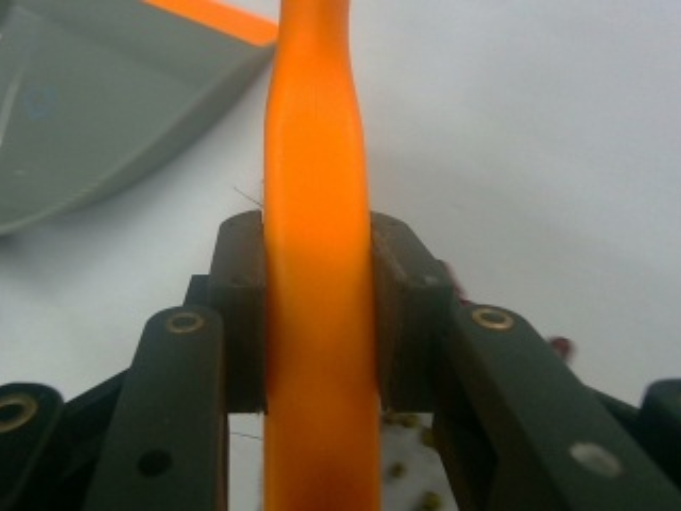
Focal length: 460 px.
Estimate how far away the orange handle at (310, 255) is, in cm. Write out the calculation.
True size ≈ 1.8 cm
Endpoints: (269, 255), (369, 255)
Size in pixels = 369 − 269 = 100 px
Distance from the camera = focal length × true size ÷ size in pixels = 460 × 1.8 ÷ 100 = 8.3 cm
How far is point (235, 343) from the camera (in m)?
0.076
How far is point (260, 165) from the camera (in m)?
0.181
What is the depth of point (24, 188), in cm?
21.5
